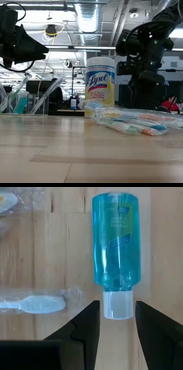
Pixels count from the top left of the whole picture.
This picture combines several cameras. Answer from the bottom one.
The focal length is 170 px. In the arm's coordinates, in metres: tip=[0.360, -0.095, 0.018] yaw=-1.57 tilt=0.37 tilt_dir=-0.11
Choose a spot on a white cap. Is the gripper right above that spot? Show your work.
White cap: pixel (118, 305)
Spot straight below the gripper: (116, 305)
Offset right in the picture ≈ 0.002 m
Offset up in the picture ≈ 0.000 m
Picture right, in the arm's axes = (cos(yaw), sin(yaw)) = (cos(-1.57), sin(-1.57)) = (0.001, -1.000)
Picture up, in the arm's axes = (-sin(yaw), cos(yaw)) = (1.000, 0.001)
Move = offset right · picture right + offset up · picture up = 0.002 · (0.001, -1.000) + 0.000 · (1.000, 0.001) = (0.000, -0.002) m
Goal = tip + move = (0.360, -0.095) + (0.000, -0.002) = (0.360, -0.097) m
Length of the move = √(0.000² + (-0.002)²) = 0.002 m
Lined up (within 0.02 m)? 0.002 < 0.02, so yes
